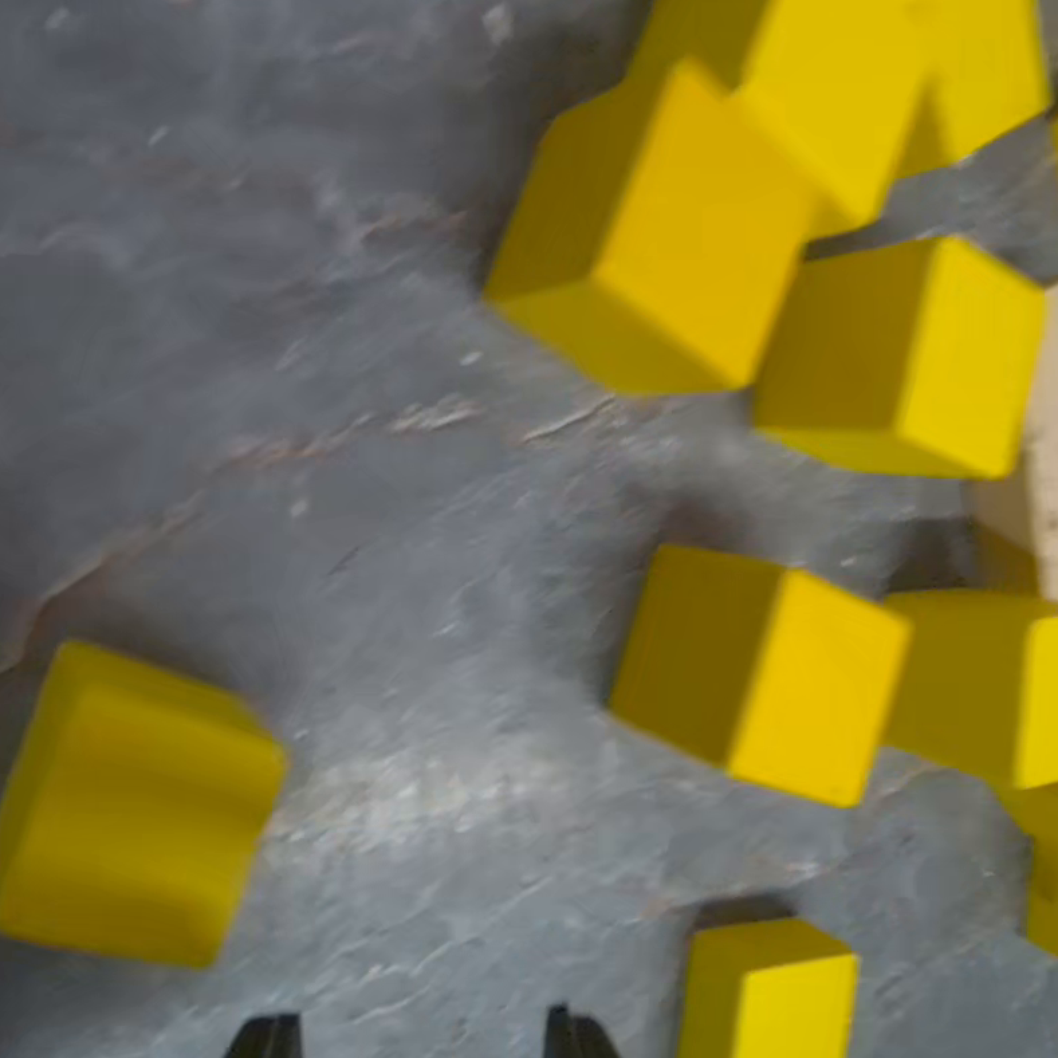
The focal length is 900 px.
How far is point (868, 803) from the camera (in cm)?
18.9
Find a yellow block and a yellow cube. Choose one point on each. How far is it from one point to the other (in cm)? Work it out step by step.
Yellow block: pixel (771, 974), depth ~ 15.9 cm
Yellow cube: pixel (664, 208), depth ~ 11.4 cm
Difference across the image ~ 11.5 cm
Depth difference = 15.9 - 11.4 = 4.5 cm
Straight-line distance = sqrt(difference across the image**2 + depth difference**2) = sqrt(11.5**2 + 4.5**2) = 12.3 cm
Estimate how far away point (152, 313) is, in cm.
11.4
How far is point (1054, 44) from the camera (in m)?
0.190
